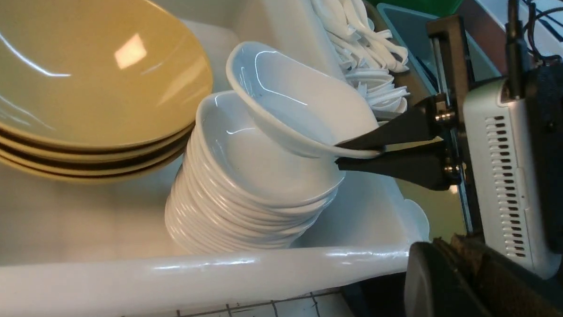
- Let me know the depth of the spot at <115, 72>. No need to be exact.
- Around 18 inches
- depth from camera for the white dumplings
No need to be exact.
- No white dumplings visible
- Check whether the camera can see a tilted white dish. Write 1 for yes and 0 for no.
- 1
